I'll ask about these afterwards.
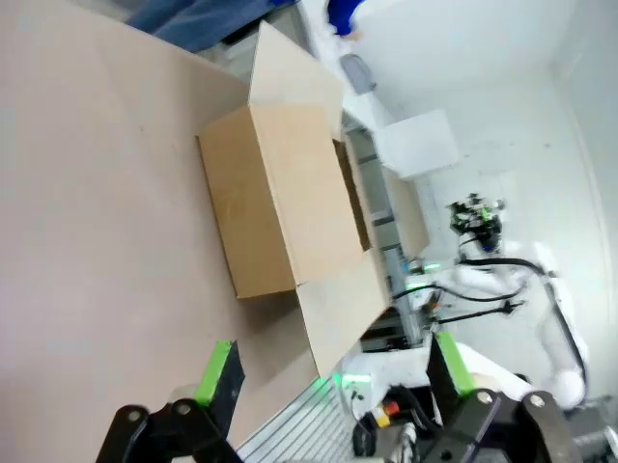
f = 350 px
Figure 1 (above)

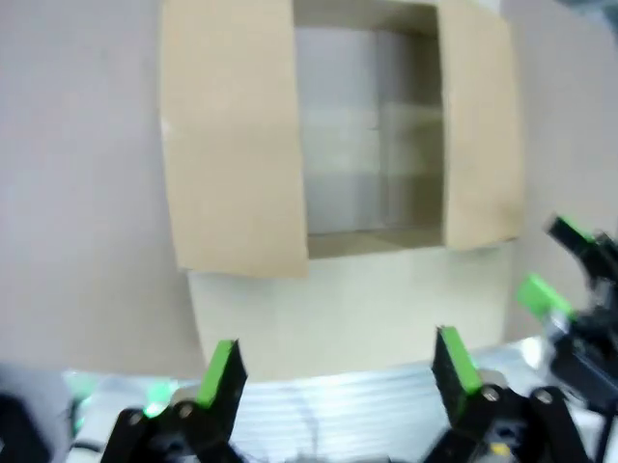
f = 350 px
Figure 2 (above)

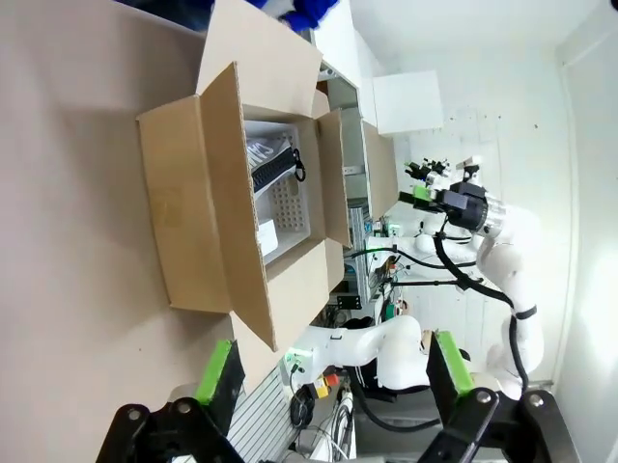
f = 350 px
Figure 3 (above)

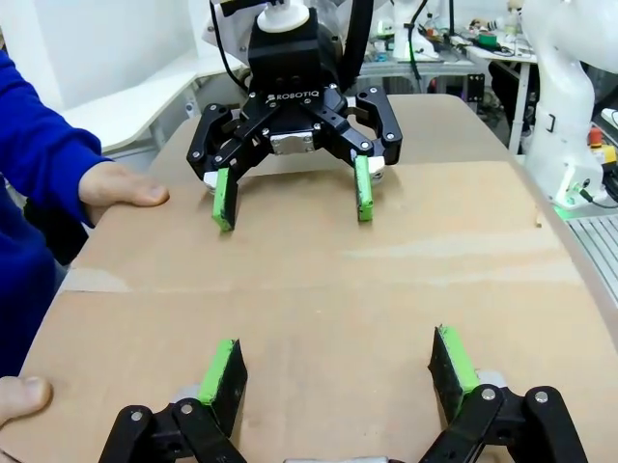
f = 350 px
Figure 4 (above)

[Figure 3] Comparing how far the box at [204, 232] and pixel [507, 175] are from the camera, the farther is pixel [507, 175].
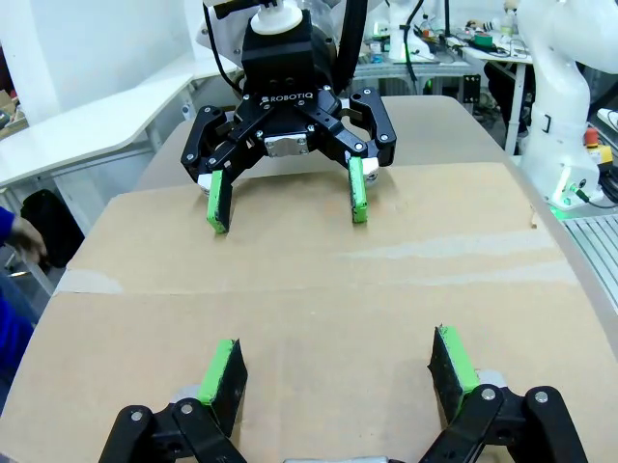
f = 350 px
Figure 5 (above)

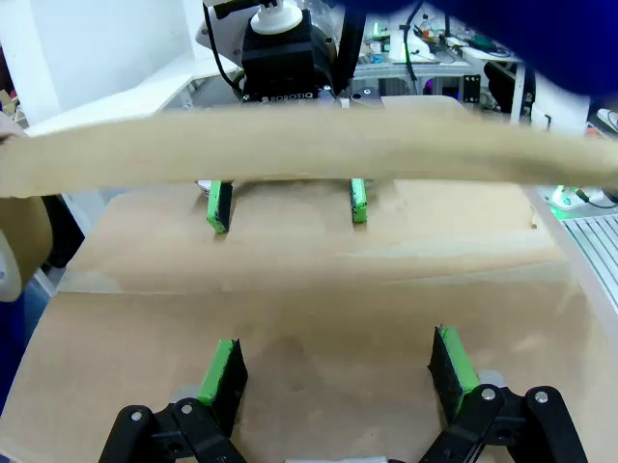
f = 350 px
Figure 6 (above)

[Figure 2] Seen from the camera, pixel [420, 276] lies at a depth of 34.3 cm.
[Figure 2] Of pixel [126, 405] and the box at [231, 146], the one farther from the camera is pixel [126, 405].
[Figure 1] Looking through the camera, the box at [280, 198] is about 43.8 cm away.
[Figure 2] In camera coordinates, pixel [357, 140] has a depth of 39.9 cm.
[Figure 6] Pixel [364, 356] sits 15.3 cm from the camera.
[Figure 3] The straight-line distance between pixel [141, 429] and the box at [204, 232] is 30.6 cm.
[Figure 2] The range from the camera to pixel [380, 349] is 35.8 cm.
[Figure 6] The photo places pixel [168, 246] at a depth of 22.7 cm.
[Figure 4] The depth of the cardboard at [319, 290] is 18.6 cm.
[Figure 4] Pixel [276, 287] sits 19.1 cm from the camera.
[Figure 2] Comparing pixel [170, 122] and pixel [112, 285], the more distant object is pixel [112, 285].
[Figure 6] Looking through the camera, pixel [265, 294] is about 18.8 cm away.
